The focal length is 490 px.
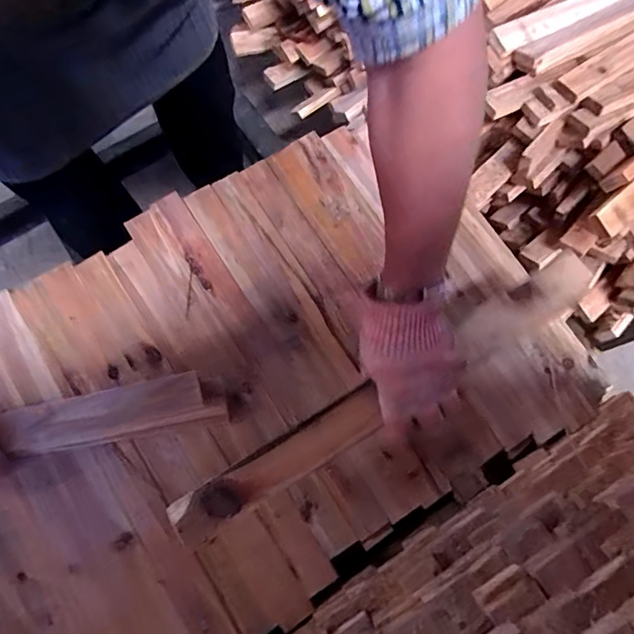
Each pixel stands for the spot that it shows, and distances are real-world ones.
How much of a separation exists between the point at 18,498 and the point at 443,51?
23.73 inches

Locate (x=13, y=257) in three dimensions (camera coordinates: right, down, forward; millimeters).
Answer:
(-677, -133, 1090)

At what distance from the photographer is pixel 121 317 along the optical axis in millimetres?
609

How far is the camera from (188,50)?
641 mm

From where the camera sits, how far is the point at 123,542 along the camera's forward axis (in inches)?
21.46

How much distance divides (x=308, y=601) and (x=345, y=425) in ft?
0.799

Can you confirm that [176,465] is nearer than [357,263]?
Yes

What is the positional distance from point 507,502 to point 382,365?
0.826ft

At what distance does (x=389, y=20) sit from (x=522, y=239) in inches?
24.87

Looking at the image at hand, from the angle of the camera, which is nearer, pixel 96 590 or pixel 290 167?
pixel 96 590

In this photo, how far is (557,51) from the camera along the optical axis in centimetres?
68.4

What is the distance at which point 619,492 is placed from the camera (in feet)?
1.262

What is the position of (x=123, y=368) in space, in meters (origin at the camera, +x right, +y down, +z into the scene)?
(-0.233, 0.062, 0.590)

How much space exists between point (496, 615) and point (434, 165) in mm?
320

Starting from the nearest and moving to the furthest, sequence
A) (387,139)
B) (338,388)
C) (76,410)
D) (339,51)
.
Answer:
(387,139)
(76,410)
(338,388)
(339,51)

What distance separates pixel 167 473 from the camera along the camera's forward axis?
0.568 m

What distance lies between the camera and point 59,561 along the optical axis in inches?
21.18

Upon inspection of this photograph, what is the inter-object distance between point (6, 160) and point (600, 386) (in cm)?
75.9

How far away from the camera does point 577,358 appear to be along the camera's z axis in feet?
1.971

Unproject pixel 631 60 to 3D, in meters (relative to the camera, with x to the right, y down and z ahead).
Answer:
(0.440, -0.359, 0.680)

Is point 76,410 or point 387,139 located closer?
point 387,139

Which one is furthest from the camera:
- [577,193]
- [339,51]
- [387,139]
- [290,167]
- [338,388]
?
[339,51]

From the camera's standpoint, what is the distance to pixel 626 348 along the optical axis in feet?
3.462
